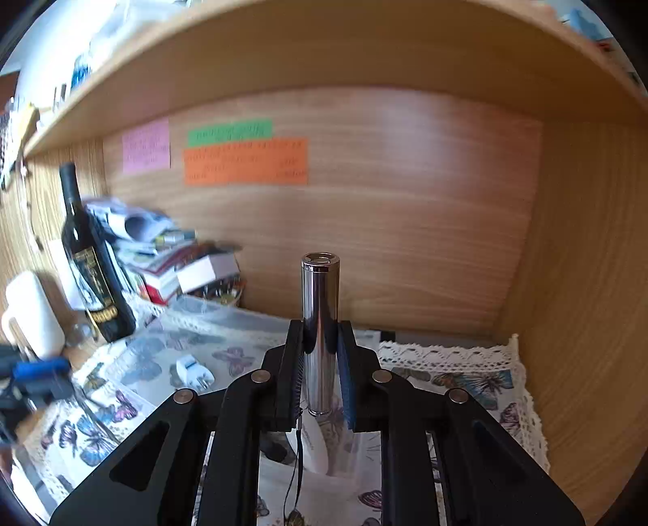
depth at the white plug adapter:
23.5 centimetres.
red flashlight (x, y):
Not visible.
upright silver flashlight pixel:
column 320, row 315
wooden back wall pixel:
column 405, row 226
